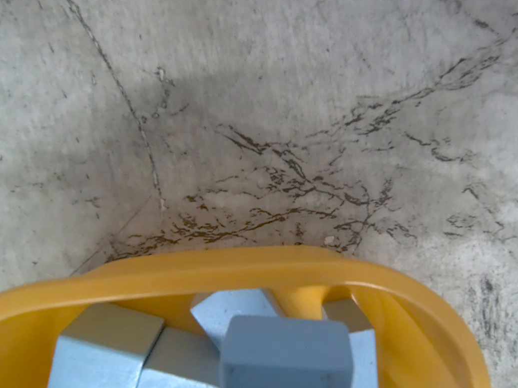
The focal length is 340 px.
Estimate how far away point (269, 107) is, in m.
0.138
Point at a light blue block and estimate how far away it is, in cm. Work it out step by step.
Pixel: (103, 346)
Endpoints: (55, 350), (139, 373)
Size in the image = √((139 − 55)² + (373 − 350)²) = 87 px
Real size ≈ 2.9 cm
Depth = focal length × real size ÷ size in the image = 340 × 2.9 ÷ 87 = 11.3 cm
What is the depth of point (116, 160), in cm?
13.7
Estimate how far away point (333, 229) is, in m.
0.151
